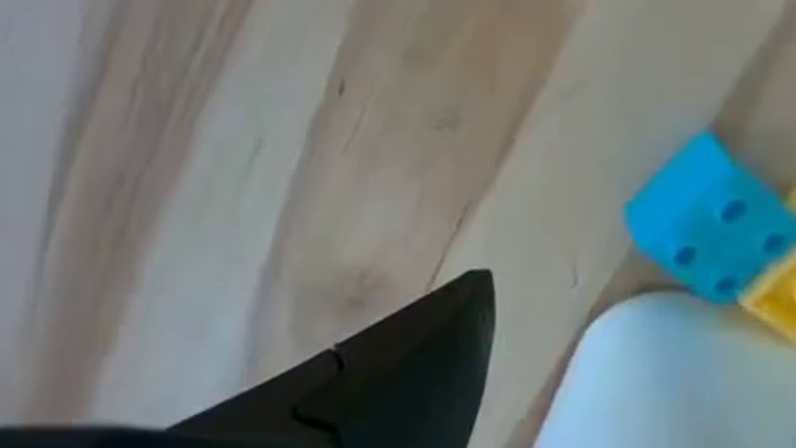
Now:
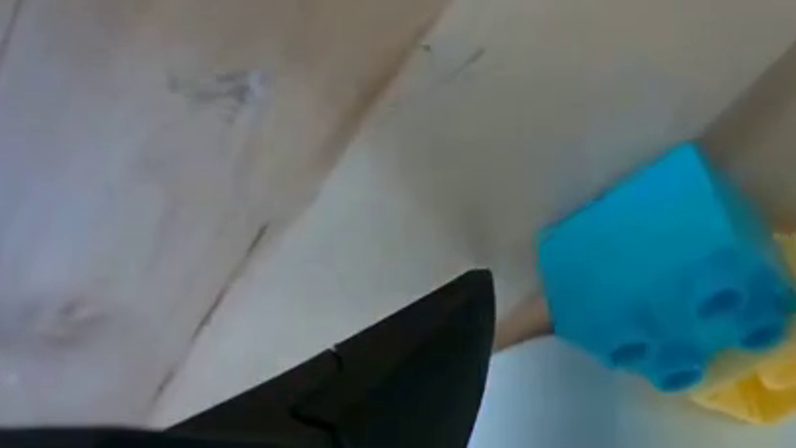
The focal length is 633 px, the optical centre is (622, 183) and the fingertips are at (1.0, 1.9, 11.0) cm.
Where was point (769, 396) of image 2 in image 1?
out of view
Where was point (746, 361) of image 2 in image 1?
[771, 266]
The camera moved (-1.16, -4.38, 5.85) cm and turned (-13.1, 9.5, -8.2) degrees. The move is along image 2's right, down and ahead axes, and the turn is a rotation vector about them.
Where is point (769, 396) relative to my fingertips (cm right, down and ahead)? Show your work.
Same point in image 1: out of view, so can't triangulate
Estimated depth ≈ 12.7 cm
Right of the camera = (x − centre x) × depth / focal length = (769 − 622) × 12.7 / 633 = 2.9 cm
Down from the camera = (y − centre y) × depth / focal length = (396 − 183) × 12.7 / 633 = 4.3 cm
From the fingertips = (right, down, depth) − fingertips = (2.9, 4.3, 12.7) − (1.0, 1.9, 11.0) = (1.9, 2.4, 1.7) cm
Between the fingers? no
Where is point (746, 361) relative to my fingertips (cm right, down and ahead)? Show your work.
Same point in image 1: (771, 266)
Lens distortion: small
Without the rotation = (771, 266) rotated by (13.1, -9.5, 8.2) degrees = (660, 133)
Disparity in y = 133 − 361 = -228 px
Pixels from centre = 133 − 183 = -50 px
Depth = (focal length × move down − pixels from centre × move ahead) / disparity = (633 × (-4.38) − (-50) × 5.85) / (-228) = (-2772.54 − (-292.5)) / (-228) = -2480.04 / (-228) = 10.9 cm
Right of the camera = (x − centre x) × depth / focal length = (746 − 622) × 10.9 / 633 = 2.1 cm
Down from the camera = (y − centre y) × depth / focal length = (361 − 183) × 10.9 / 633 = 3.1 cm
From the fingertips = (right, down, depth) − fingertips = (2.1, 3.1, 10.9) − (1.0, 1.9, 11.0) = (1.1, 1.2, -0.1) cm
Between the fingers? maybe
